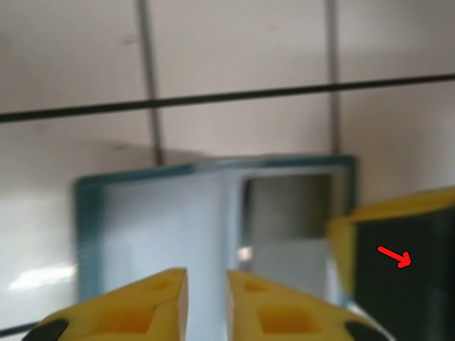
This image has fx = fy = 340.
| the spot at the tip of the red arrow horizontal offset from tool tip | Right by 7.5 cm. |
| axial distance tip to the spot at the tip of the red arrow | 2.5 cm. |
